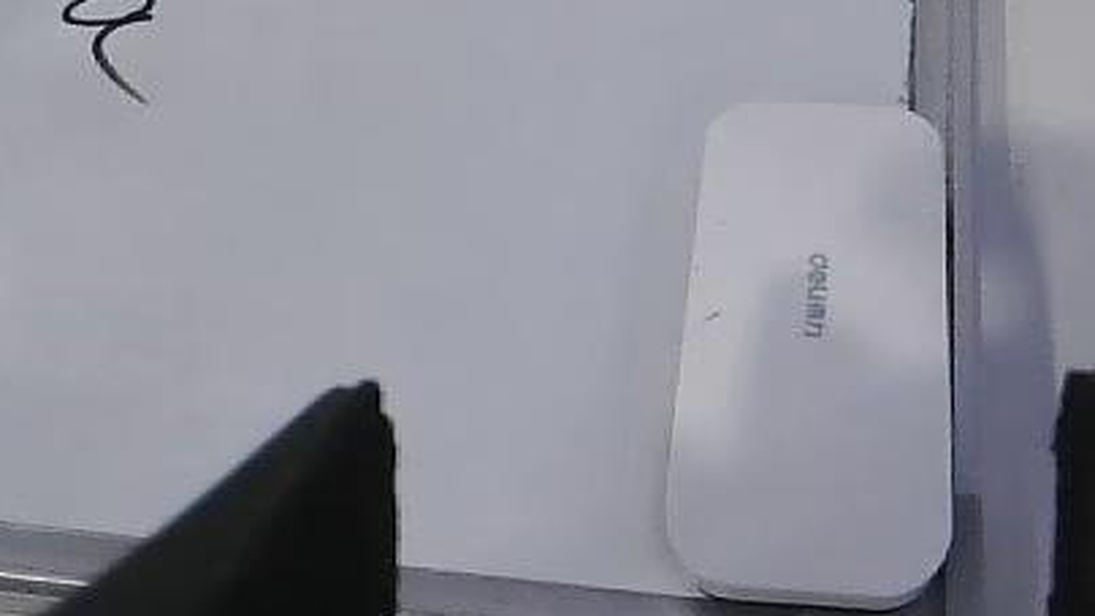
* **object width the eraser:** 61 millimeters
